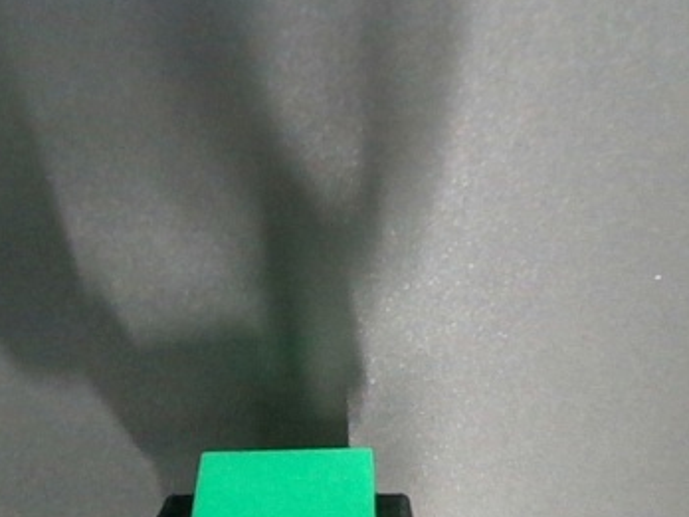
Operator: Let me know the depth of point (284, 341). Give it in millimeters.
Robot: 162 mm.
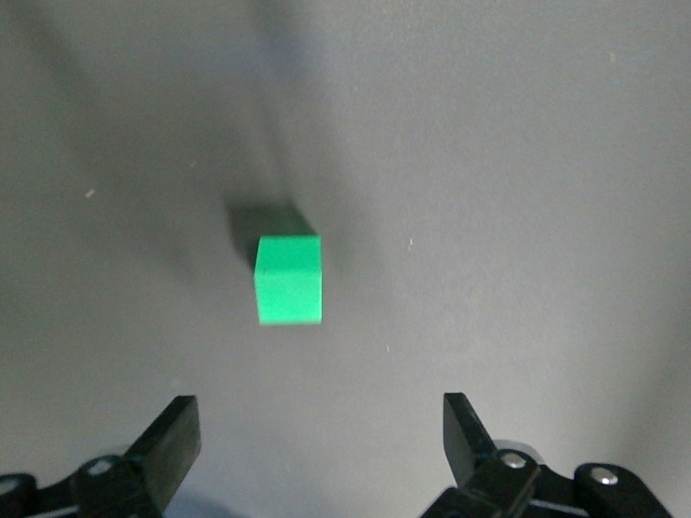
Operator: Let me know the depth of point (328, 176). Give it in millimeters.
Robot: 224 mm.
